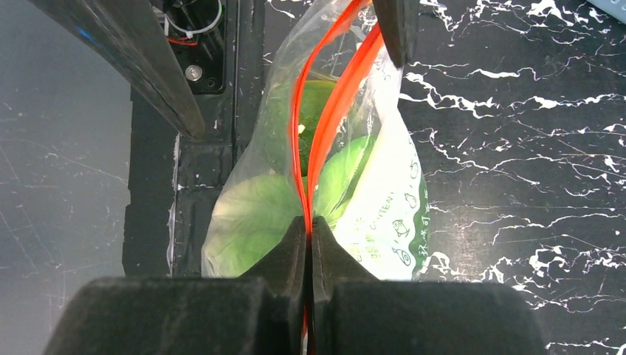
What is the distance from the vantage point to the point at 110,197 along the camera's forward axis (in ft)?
1.197

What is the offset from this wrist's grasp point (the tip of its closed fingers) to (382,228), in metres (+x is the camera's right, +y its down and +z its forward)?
(0.036, 0.004, 0.007)

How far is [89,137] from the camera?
1.227 ft

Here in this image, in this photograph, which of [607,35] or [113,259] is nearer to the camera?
[113,259]

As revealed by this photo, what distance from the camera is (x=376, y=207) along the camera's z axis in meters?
0.151

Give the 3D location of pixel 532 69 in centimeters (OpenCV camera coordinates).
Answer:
(27.0, -13.7, 39.1)

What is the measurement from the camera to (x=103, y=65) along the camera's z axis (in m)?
0.386

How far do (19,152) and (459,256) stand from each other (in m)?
0.524

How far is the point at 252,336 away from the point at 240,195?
14.5 cm

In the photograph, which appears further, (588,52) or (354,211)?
(588,52)

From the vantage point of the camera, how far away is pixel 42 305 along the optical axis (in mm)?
348

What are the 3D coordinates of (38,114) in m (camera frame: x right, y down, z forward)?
(-0.328, -0.079, 0.377)

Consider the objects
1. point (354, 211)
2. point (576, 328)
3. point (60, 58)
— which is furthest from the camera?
point (60, 58)

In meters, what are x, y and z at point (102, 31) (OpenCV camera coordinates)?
(-0.058, -0.041, 0.087)

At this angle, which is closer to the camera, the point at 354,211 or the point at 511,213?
the point at 354,211

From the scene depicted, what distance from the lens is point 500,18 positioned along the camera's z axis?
399 mm

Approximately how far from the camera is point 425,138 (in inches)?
14.88

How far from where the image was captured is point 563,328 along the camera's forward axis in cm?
35.1

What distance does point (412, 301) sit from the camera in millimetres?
33

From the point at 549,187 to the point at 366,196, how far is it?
0.339 meters

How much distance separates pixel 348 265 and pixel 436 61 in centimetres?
37.5

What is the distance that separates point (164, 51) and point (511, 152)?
39.0cm

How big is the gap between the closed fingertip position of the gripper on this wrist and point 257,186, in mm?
39

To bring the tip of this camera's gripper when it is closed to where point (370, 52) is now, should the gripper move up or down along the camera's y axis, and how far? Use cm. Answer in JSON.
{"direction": "up", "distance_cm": 7.0}

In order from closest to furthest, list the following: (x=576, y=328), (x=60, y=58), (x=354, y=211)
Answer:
(x=354, y=211)
(x=576, y=328)
(x=60, y=58)

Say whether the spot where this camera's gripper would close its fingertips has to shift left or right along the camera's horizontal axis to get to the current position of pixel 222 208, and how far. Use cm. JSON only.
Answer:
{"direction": "left", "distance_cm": 4.9}

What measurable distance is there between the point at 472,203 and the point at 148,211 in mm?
372
